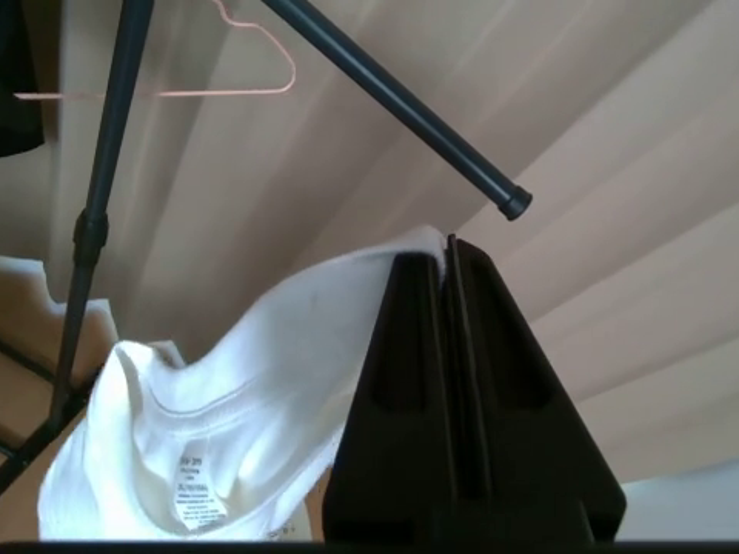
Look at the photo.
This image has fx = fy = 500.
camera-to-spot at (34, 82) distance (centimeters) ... 72.4
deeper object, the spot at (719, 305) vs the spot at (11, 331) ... spot at (11, 331)
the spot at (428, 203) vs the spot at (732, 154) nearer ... spot at (732, 154)
